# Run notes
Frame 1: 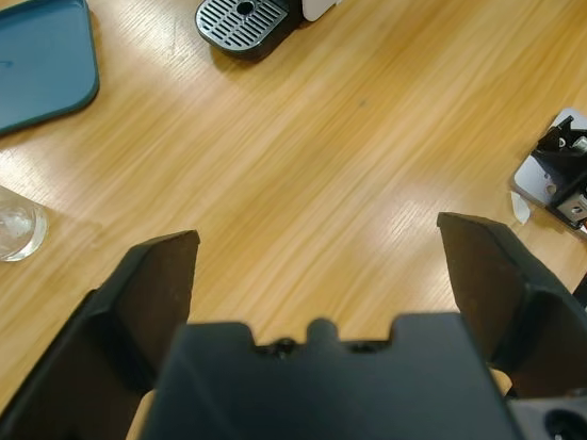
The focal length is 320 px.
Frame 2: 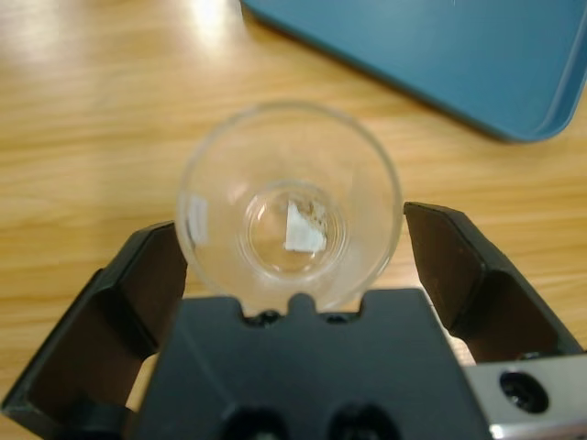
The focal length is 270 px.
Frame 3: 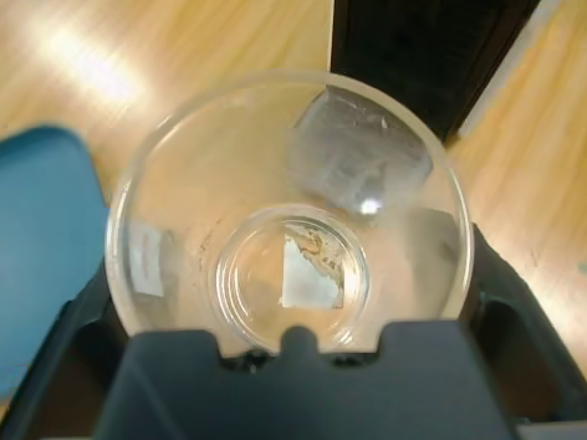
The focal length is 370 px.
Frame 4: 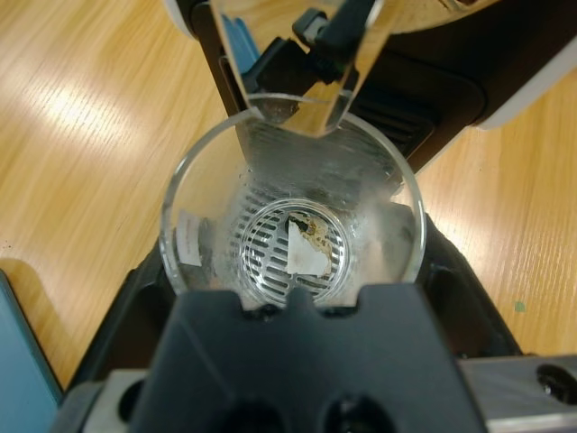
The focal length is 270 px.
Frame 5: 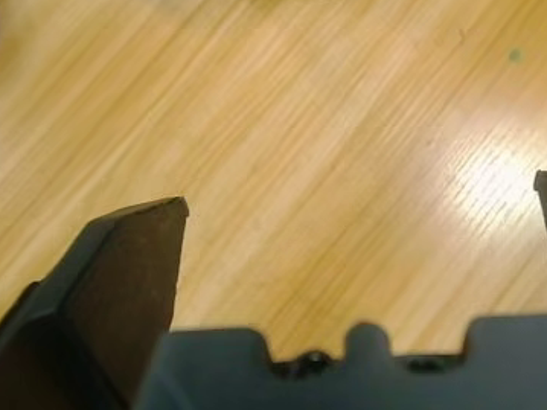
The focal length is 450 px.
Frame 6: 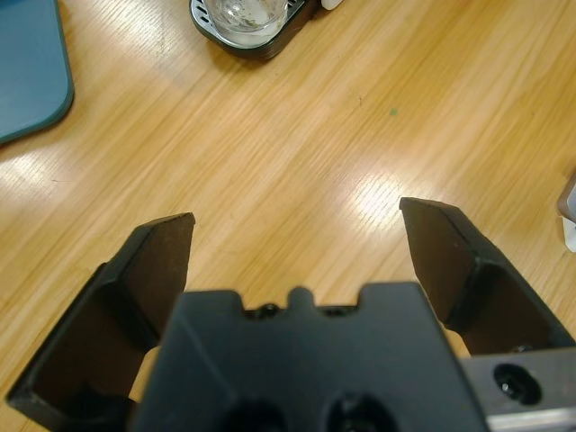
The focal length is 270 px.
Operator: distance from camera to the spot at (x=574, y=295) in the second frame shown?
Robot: The camera is 16.5 cm from the spot at (x=574, y=295) in the second frame shown.
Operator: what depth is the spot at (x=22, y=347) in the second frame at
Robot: Its depth is about 16.3 cm.
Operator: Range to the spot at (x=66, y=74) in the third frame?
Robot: It's roughly 30.2 cm from the lens.
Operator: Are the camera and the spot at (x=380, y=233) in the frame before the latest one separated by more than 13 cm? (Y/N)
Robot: Y.
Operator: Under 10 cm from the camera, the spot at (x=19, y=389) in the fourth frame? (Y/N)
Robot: N.
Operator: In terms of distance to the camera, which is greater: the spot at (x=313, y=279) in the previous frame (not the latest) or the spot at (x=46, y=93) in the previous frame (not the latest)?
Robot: The spot at (x=46, y=93) in the previous frame (not the latest) is the more distant one.
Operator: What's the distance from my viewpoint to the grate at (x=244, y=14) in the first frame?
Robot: The grate at (x=244, y=14) in the first frame sits about 36.1 cm away.
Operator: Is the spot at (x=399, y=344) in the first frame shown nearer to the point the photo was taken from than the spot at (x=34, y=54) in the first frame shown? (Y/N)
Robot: Y.
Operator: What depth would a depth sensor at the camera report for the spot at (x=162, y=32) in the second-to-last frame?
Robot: Around 27.3 cm.
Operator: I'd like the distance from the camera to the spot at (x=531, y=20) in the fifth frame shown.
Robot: 24.4 cm or so.
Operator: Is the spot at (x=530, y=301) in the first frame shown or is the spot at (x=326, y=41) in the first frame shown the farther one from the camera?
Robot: The farther one is the spot at (x=326, y=41) in the first frame shown.
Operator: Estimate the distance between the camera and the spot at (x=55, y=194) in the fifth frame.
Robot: The depth is 26.4 cm.
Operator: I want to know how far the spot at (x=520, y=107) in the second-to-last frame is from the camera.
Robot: I'd say 23.7 cm.
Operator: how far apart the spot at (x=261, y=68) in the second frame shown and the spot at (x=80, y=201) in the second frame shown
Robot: Straight line: 14.4 cm.
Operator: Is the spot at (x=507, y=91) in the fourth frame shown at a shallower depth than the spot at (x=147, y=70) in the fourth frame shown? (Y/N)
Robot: Y.
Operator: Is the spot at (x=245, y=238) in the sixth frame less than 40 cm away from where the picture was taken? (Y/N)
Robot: Y.
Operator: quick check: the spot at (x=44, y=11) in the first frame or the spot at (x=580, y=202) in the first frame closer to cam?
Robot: The spot at (x=580, y=202) in the first frame, it seems.
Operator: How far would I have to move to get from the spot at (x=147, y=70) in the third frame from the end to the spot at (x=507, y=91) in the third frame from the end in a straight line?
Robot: Somewhere around 24.5 cm.
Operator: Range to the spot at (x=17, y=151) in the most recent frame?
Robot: Roughly 23.0 cm.
